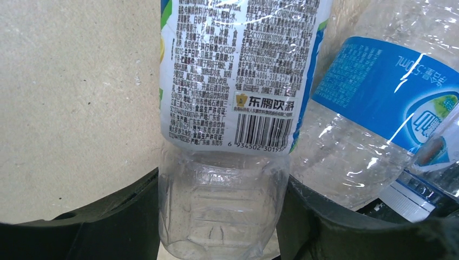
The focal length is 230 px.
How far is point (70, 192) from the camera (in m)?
0.16
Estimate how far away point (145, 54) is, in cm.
13.5
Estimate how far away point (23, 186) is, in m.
0.15
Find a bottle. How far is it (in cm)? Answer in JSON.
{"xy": [383, 100], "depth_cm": 10.4}
